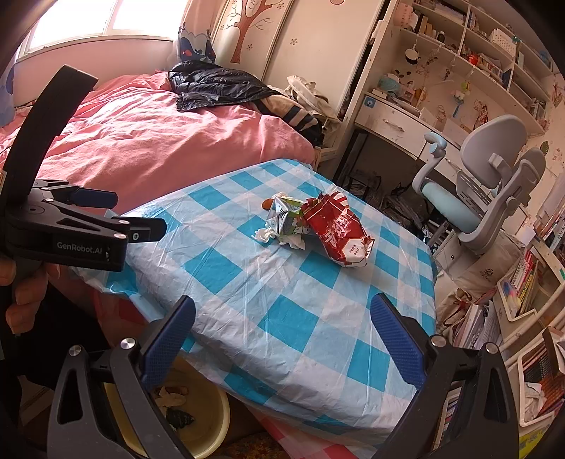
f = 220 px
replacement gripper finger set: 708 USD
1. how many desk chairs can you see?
just one
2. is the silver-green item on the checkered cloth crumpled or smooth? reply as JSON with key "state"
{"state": "crumpled"}
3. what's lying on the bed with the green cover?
The bed cover is pink, not green, and a black puffy item that looks like a jacket is among the things lying on it.
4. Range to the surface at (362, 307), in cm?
around 27.5 centimetres
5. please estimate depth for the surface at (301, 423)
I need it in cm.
around 18.4 centimetres
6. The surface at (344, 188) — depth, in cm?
around 142.3 centimetres
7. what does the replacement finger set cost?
708 USD
